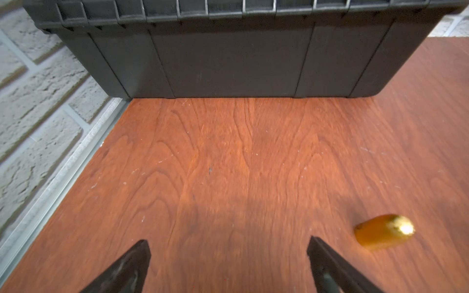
(1) Determine if the glittery gold lipstick tube is positioned left of the end effector. (Y/N)
Solution: N
(2) Question for the scene: gripper goes 3 centimetres ahead in its facing direction — is the glittery gold lipstick tube still beyond it? (Y/N)
Solution: N
